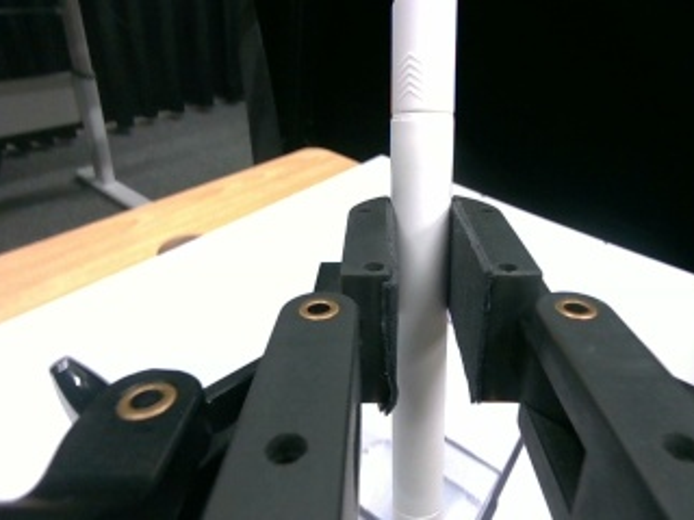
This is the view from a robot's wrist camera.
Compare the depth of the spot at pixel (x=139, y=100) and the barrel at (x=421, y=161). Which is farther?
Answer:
spot at pixel (x=139, y=100)
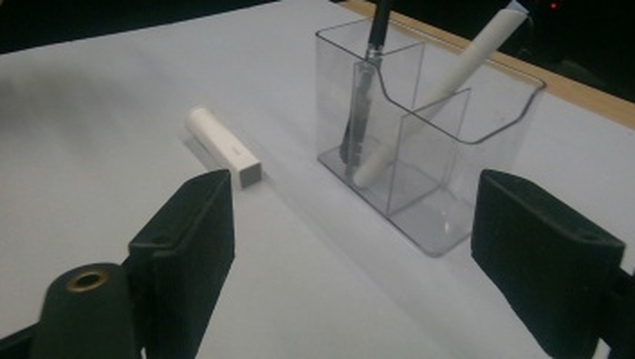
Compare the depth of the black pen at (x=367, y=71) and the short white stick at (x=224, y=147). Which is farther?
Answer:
short white stick
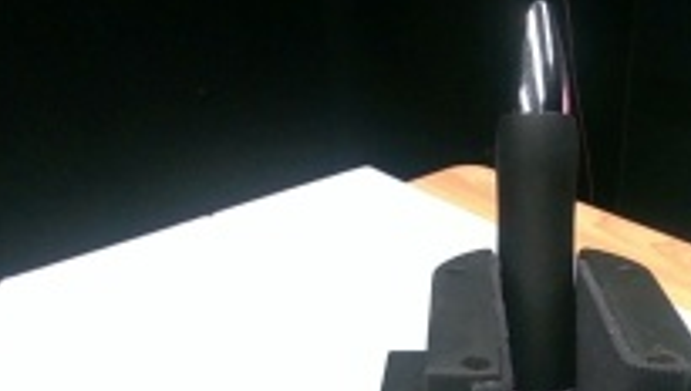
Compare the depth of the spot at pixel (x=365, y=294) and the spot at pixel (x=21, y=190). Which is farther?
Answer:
spot at pixel (x=21, y=190)
